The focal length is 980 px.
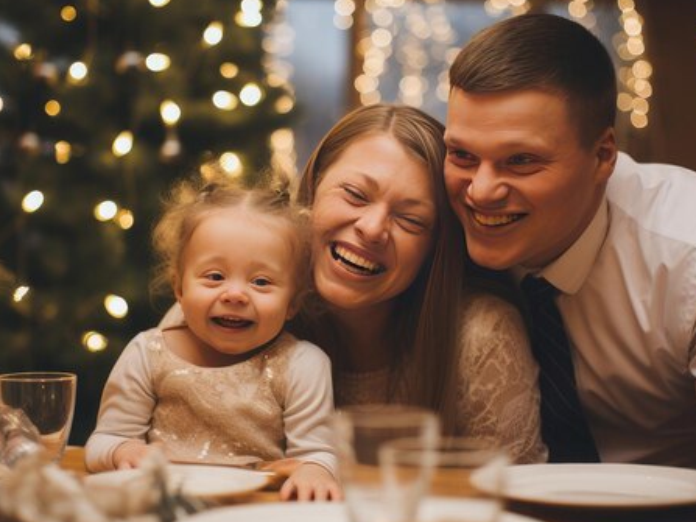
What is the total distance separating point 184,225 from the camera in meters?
1.89

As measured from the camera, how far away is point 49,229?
3.84 m

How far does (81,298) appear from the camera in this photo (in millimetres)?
3701

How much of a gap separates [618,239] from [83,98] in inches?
92.0

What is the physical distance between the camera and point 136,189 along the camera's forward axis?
3725mm

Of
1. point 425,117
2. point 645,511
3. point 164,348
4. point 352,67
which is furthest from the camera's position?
point 352,67

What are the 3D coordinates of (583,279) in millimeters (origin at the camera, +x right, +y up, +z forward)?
(502, -40, 2106)

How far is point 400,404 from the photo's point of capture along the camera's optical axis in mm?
2018

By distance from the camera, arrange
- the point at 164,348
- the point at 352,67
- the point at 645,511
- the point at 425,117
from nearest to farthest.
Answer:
the point at 645,511 < the point at 164,348 < the point at 425,117 < the point at 352,67

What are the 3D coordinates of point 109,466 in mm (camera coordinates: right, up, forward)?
(-359, -310, 1476)

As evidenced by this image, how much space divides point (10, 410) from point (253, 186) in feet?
2.92

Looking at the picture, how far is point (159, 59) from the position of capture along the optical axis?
12.4ft

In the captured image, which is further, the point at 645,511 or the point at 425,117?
the point at 425,117

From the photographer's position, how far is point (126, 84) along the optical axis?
386 cm

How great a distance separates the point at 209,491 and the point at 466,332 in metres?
0.89

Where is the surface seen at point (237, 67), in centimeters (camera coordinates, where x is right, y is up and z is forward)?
(-45, 79, 404)

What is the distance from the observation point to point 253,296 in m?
1.75

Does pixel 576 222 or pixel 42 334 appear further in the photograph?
pixel 42 334

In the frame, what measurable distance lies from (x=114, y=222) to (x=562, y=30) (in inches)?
86.5

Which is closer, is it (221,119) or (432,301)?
(432,301)

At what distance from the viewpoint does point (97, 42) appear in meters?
3.91

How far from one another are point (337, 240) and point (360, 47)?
4.37m

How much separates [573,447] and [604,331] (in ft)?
0.84
